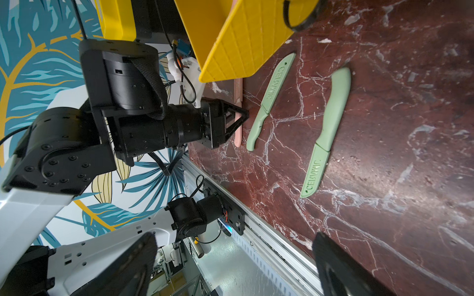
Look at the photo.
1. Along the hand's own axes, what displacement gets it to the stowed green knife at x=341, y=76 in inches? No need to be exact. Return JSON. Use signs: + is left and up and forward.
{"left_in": -4, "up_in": 3, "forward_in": 5}
